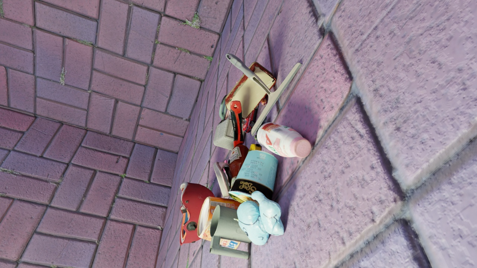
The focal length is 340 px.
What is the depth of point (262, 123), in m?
0.983
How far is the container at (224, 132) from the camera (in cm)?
127.1
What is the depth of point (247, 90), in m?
1.040
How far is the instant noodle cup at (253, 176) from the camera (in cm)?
83.0
